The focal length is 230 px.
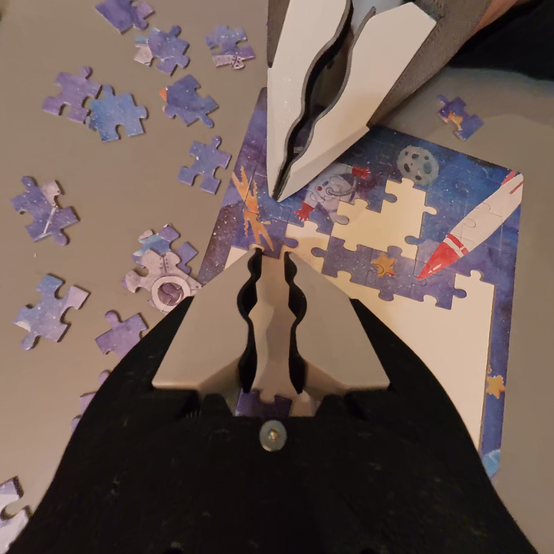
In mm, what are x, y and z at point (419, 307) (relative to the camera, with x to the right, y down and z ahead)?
(98, 21, 160)

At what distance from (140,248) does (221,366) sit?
113mm

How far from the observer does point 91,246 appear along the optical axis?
0.472 feet

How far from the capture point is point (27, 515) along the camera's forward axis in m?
0.119

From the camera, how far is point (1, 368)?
0.128 metres

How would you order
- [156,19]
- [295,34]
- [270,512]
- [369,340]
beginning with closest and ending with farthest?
[270,512] < [369,340] < [295,34] < [156,19]

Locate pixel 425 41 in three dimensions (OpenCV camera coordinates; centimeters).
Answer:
(6.2, -9.9, 9.8)

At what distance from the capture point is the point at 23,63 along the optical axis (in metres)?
0.156

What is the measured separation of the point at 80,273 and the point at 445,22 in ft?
0.714

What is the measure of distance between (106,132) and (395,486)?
0.221 meters

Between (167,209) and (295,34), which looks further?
(167,209)

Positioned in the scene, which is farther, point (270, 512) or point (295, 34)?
point (295, 34)

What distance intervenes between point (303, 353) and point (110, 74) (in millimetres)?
225

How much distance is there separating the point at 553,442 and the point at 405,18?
0.260 meters

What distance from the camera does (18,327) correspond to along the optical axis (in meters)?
0.132

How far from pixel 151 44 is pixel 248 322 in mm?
217

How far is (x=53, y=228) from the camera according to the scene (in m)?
0.142

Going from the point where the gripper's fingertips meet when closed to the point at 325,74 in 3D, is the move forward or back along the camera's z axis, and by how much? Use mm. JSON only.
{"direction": "forward", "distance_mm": 28}

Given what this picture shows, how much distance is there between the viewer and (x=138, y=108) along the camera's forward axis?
0.159 metres

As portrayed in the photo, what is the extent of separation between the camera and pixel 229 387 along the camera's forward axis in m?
0.068

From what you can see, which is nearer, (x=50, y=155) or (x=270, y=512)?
(x=270, y=512)

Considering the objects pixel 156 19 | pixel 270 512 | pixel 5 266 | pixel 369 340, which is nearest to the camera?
pixel 270 512

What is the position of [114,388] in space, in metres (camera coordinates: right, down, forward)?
(-0.044, 0.030, 0.063)

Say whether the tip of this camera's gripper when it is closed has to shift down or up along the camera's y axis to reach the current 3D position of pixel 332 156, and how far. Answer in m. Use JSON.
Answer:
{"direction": "up", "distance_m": 0.053}

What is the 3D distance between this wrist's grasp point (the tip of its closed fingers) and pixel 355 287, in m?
0.057

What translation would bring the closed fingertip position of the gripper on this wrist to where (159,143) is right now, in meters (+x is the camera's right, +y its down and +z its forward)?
(-0.080, -0.076, 0.005)

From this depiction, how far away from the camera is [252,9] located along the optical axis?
0.182 m
